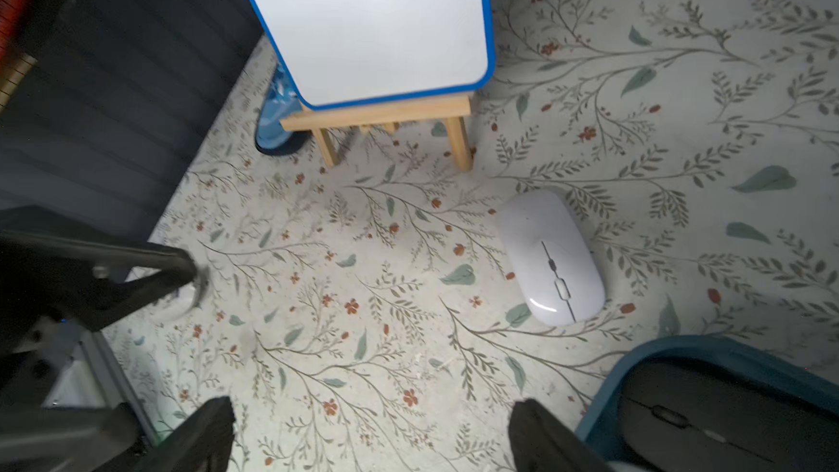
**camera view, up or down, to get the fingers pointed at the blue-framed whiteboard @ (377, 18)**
Up

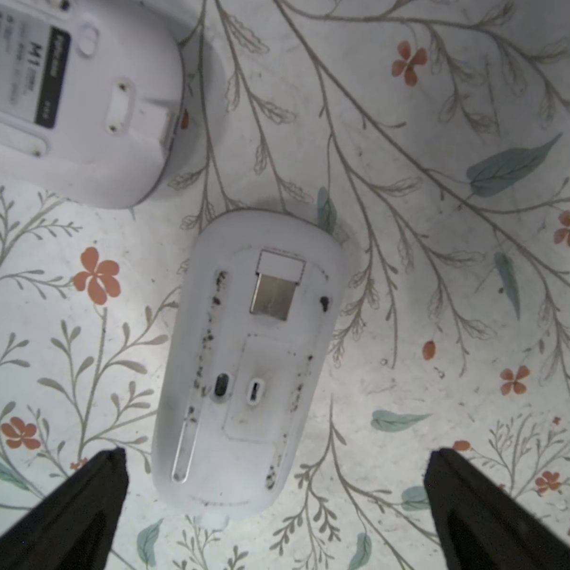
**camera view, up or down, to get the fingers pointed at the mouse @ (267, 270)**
Up

